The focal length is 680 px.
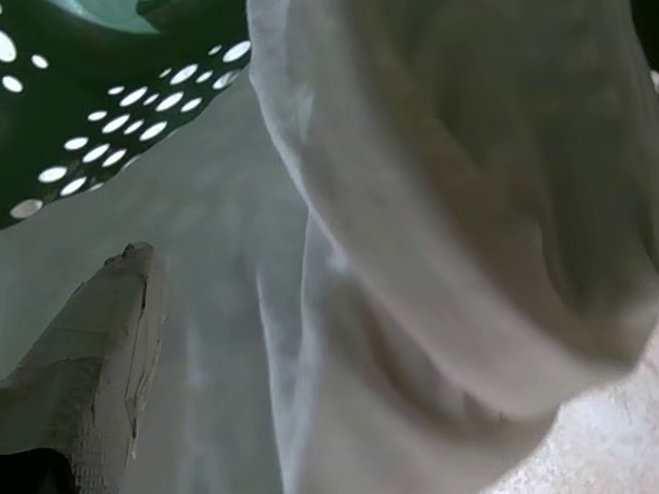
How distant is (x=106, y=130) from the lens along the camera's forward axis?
15.01 inches

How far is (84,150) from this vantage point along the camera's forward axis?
0.37 meters

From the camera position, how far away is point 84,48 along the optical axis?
0.43 meters

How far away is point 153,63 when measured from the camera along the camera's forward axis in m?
0.43

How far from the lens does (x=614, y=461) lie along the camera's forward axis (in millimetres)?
551

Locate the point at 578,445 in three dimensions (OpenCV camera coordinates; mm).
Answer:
(205, 163, 546)

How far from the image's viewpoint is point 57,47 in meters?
0.43

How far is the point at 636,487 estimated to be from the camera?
0.56m

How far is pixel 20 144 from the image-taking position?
377 mm

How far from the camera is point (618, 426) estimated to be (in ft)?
1.73

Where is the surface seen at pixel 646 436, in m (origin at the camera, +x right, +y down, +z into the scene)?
(0.255, 0.152, 0.530)

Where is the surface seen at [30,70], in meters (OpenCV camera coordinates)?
(-0.171, -0.101, 0.410)
